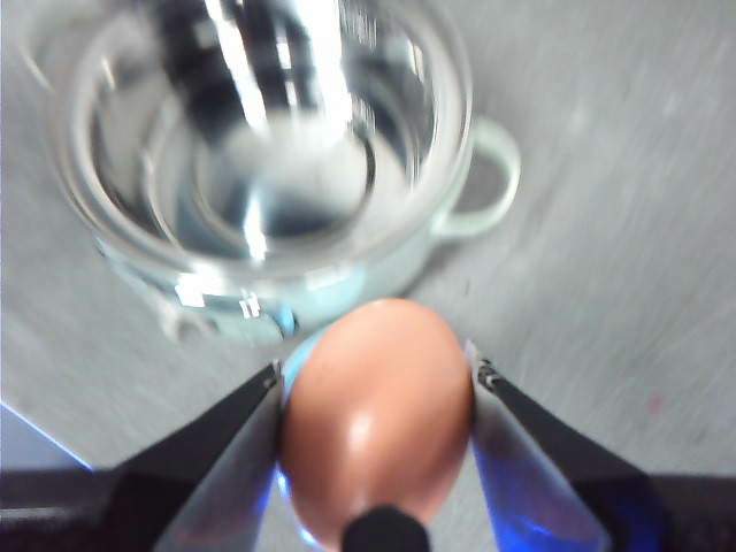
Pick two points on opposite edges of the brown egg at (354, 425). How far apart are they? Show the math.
Actual size ≈ 4.4 cm
Opposite edges: (281, 448), (470, 390)
Size in the image = √((470 - 281)² + (448 - 390)²) = 198 px
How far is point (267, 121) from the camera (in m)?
0.408
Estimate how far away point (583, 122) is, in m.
0.448
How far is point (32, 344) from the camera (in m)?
0.377
